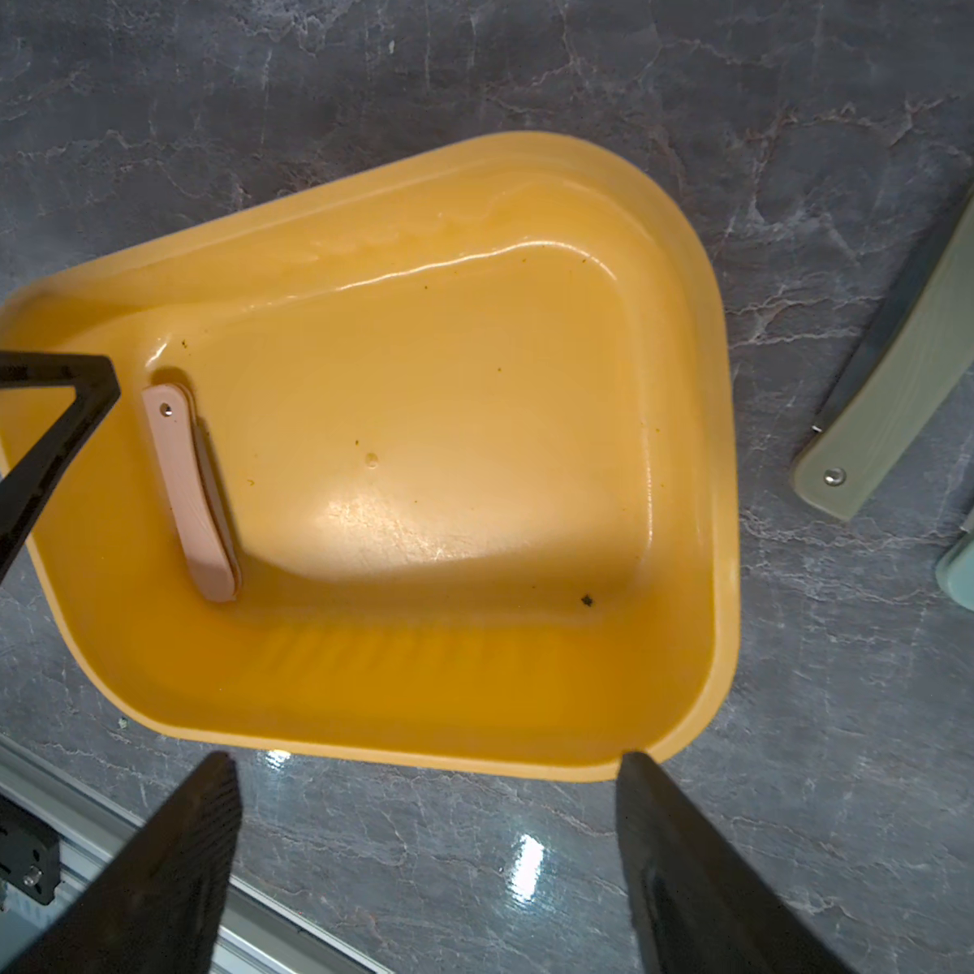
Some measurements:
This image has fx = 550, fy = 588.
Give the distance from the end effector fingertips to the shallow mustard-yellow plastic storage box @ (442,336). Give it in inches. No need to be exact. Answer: 6
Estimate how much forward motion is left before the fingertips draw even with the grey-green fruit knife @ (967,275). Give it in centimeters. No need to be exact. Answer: 10
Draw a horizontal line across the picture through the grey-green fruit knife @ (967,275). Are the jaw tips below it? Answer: yes
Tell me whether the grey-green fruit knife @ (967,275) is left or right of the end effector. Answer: right
